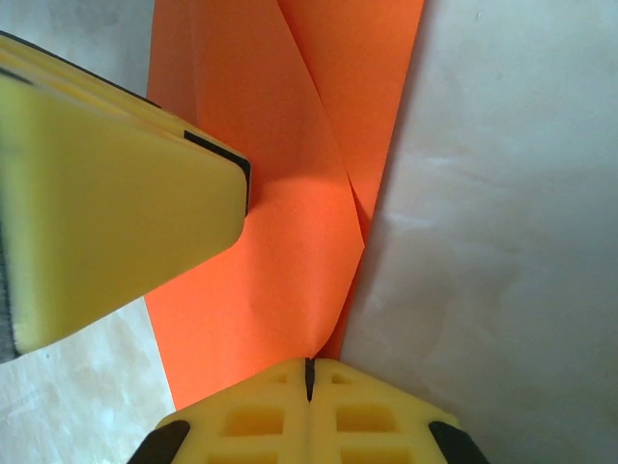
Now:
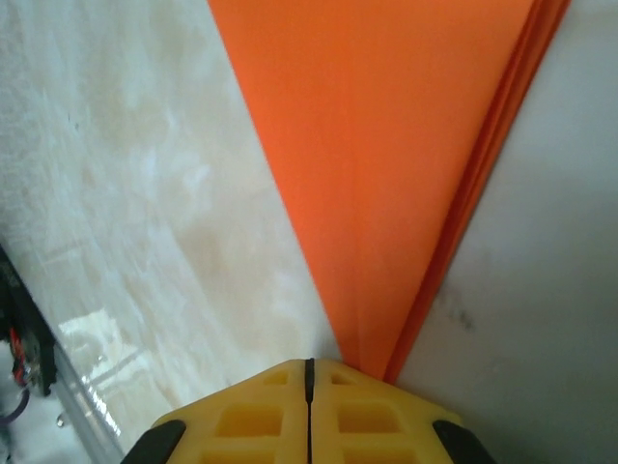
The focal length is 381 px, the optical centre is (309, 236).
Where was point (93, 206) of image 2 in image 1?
[57, 422]
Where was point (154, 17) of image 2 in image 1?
[114, 325]
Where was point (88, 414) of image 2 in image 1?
out of view
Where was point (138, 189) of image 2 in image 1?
[98, 431]
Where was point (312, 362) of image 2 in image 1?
on the gripper
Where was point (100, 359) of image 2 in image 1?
out of view
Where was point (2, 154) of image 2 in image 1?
out of view
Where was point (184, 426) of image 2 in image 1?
on the gripper
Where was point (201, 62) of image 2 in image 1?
[147, 374]
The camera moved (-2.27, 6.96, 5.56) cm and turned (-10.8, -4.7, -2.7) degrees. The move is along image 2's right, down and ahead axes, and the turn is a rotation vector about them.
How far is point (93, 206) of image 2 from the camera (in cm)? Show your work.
Same point in image 1: (57, 422)
Lens distortion: small
With the camera's turn undone = (57, 422) rotated by (10.8, 4.7, 2.7) degrees = (108, 324)
Parallax in y = 324 - 206 = 118 px
Pixels from centre = 324 - 236 = 88 px
Depth = (focal length * move down - pixels from centre * move ahead) / parallax = (381 * 6.96 - 88 * 5.56) / 118 = (2651.76 - 489.28) / 118 = 2162.48 / 118 = 18.3 cm
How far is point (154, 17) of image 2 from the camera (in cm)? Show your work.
Same point in image 1: (114, 325)
Lens distortion: small
With the camera's turn undone = (114, 325) rotated by (10.8, 4.7, 2.7) degrees = (154, 242)
Parallax in y = 242 - 17 = 225 px
Pixels from centre = 242 - 236 = 6 px
Depth = (focal length * move down - pixels from centre * move ahead) / parallax = (381 * 6.96 - 6 * 5.56) / 225 = (2651.76 - 33.36) / 225 = 2618.4 / 225 = 11.6 cm
